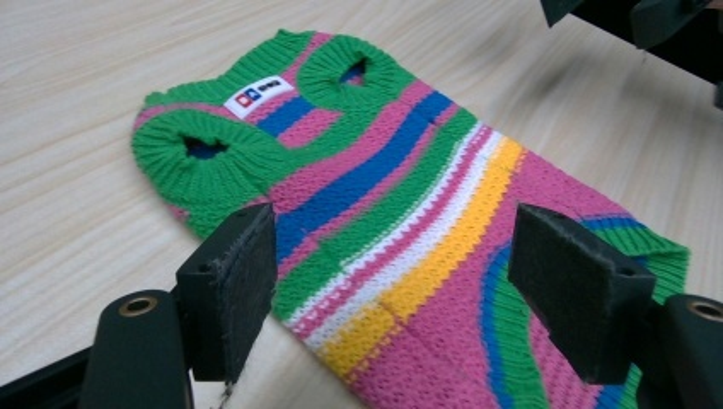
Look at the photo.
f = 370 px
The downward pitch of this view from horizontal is 54°.
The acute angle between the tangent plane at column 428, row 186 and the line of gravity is 88°.
